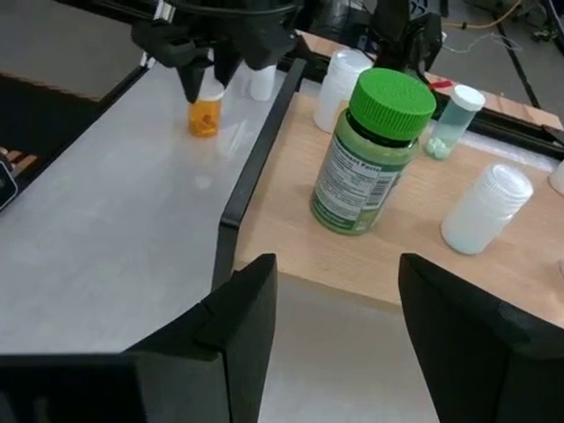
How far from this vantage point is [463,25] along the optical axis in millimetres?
3604

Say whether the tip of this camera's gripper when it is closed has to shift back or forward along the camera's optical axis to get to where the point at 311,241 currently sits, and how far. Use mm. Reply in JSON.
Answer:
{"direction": "forward", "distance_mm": 132}

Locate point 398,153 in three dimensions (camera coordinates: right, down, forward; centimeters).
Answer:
(6.3, -3.1, 19.9)

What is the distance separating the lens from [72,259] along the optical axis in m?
0.369

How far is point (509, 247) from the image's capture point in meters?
0.268

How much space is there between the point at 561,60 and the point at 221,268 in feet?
15.001

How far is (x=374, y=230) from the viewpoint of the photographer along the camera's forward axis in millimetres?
255

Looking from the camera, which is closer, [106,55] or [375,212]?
[375,212]

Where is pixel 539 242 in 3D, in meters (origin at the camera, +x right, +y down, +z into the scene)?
(0.199, 0.024, 0.278)

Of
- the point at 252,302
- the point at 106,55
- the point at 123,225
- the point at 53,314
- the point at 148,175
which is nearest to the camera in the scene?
the point at 252,302

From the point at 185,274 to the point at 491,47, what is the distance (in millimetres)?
3957

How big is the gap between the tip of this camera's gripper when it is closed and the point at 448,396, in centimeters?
4.1

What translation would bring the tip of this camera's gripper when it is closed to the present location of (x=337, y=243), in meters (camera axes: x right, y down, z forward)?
(0.017, 0.003, 0.134)

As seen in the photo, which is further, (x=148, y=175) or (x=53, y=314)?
(x=148, y=175)

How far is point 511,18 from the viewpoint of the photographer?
4050mm

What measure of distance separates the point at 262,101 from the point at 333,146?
0.406m

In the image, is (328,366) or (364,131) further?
(328,366)

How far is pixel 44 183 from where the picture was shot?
41.9 centimetres

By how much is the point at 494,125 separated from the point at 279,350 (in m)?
0.579

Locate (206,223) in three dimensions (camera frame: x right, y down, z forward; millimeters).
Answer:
(-81, 13, 422)

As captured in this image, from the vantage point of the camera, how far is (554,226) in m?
0.295

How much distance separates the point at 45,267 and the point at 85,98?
181.9cm

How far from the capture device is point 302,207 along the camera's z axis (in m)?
0.258

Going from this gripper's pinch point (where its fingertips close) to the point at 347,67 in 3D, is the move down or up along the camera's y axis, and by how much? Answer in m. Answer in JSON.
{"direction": "up", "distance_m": 0.125}

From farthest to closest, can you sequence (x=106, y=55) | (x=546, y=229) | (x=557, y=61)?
(x=557, y=61)
(x=106, y=55)
(x=546, y=229)

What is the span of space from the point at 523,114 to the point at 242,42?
646mm

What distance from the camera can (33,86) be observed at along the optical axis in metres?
1.904
